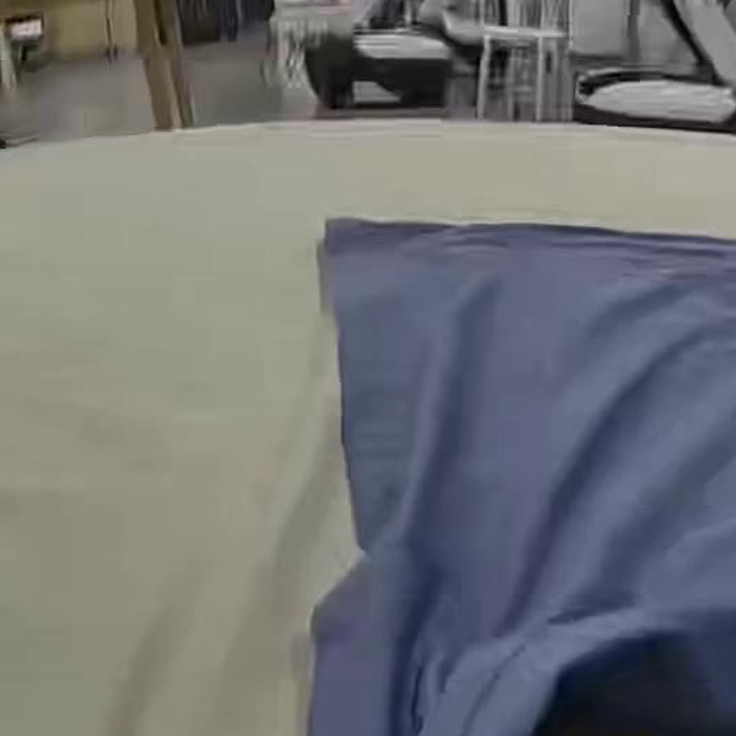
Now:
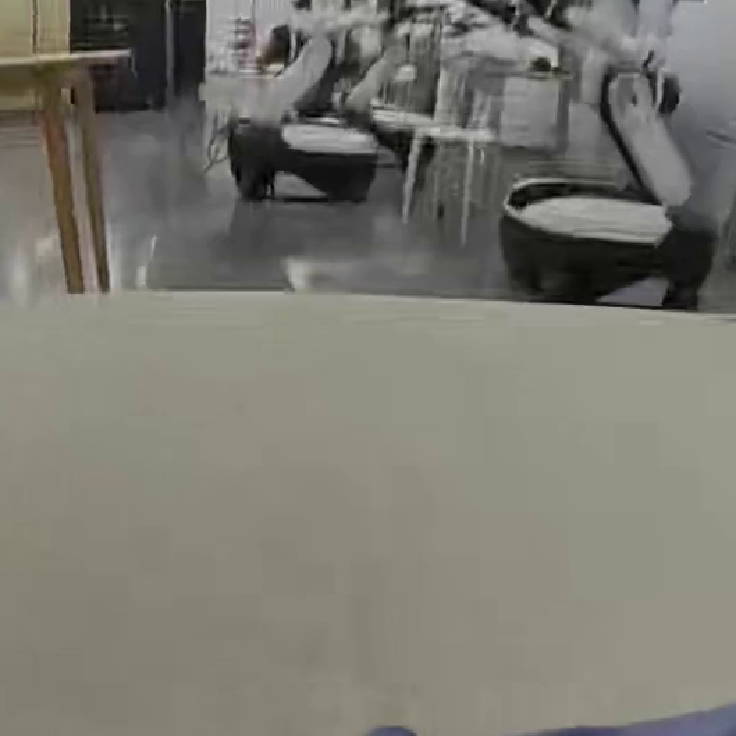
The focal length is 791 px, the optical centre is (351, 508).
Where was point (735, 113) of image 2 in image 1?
out of view
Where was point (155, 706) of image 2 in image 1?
[291, 296]
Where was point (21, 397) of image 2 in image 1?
[154, 180]
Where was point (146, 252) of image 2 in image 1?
hidden
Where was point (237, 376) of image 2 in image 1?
[338, 158]
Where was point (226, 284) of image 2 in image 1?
hidden
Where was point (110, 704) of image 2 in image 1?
[255, 298]
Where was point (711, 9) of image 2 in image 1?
out of view
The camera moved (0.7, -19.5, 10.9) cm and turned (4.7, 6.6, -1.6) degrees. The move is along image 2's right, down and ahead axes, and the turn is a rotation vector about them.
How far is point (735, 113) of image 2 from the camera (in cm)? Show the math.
In image 1: out of view, so can't triangulate
Depth ≈ 296.5 cm
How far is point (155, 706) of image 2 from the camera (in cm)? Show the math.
In image 1: (291, 296)
Lens distortion: too large to triangulate
Depth ≈ 38.1 cm
